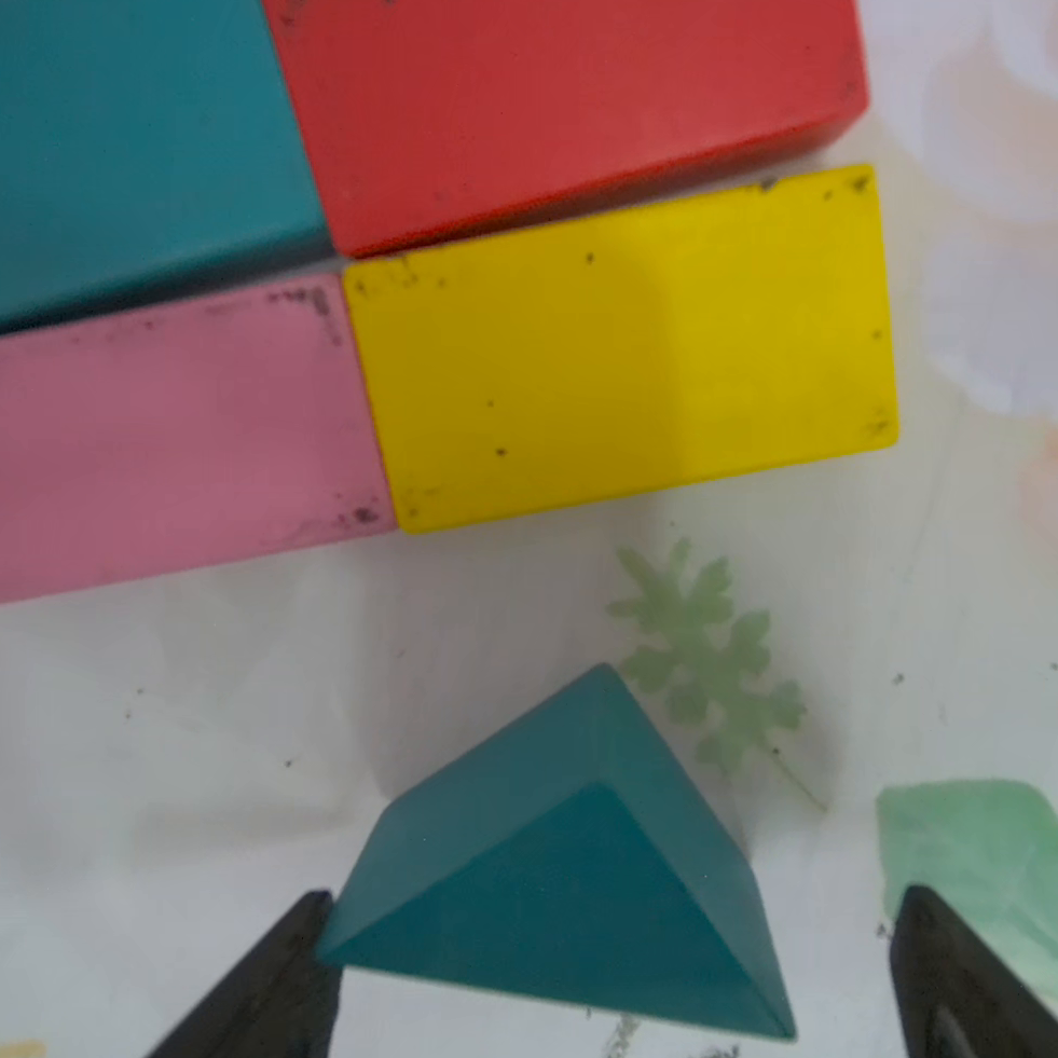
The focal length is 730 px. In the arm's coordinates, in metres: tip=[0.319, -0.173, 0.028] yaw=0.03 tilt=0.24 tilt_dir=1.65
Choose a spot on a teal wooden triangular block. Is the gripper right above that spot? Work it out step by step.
Teal wooden triangular block: pixel (551, 876)
Where the gripper would land: (626, 935)
Offset right in the image ~ -0.008 m
Offset up in the image ~ 0.017 m
Image right, in the arm's axes = (cos(yaw), sin(yaw)) = (cos(0.03), sin(0.03)) = (1.000, 0.030)
Image up, in the arm's axes = (-sin(yaw), cos(yaw)) = (-0.030, 1.000)
Move = offset right * image right + offset up * image up = -0.008 * (1.000, 0.030) + 0.017 * (-0.030, 1.000) = (-0.009, 0.017) m
Goal = tip + move = (0.319, -0.173) + (-0.009, 0.017) = (0.310, -0.156) m
Length of the move = sqrt((-0.009)**2 + 0.017**2) = 0.019 m
Lined up (within 0.02 m)? 0.019 < 0.02, so yes
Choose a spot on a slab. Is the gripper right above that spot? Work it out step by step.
Slab: pixel (155, 440)
Where the gripper would land: (626, 935)
Offset right in the image ~ -0.054 m
Offset up in the image ~ 0.061 m
Image right, in the arm's axes = (cos(yaw), sin(yaw)) = (cos(0.03), sin(0.03)) = (1.000, 0.030)
Image up, in the arm's axes = (-sin(yaw), cos(yaw)) = (-0.030, 1.000)
Move = offset right * image right + offset up * image up = -0.054 * (1.000, 0.030) + 0.061 * (-0.030, 1.000) = (-0.056, 0.059) m
Goal = tip + move = (0.319, -0.173) + (-0.056, 0.059) = (0.263, -0.114) m
Length of the move = sqrt((-0.056)**2 + 0.059**2) = 0.081 m
Lined up (within 0.02 m)? 0.081 >= 0.02, so no
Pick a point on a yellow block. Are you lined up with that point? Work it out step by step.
Yellow block: pixel (637, 349)
Where the gripper would land: (626, 935)
Offset right in the image ~ 0.001 m
Offset up in the image ~ 0.070 m
Image right, in the arm's axes = (cos(yaw), sin(yaw)) = (cos(0.03), sin(0.03)) = (1.000, 0.030)
Image up, in the arm's axes = (-sin(yaw), cos(yaw)) = (-0.030, 1.000)
Move = offset right * image right + offset up * image up = 0.001 * (1.000, 0.030) + 0.070 * (-0.030, 1.000) = (-0.001, 0.070) m
Goal = tip + move = (0.319, -0.173) + (-0.001, 0.070) = (0.318, -0.103) m
Length of the move = sqrt((-0.001)**2 + 0.070**2) = 0.070 m
Lined up (within 0.02 m)? 0.070 >= 0.02, so no
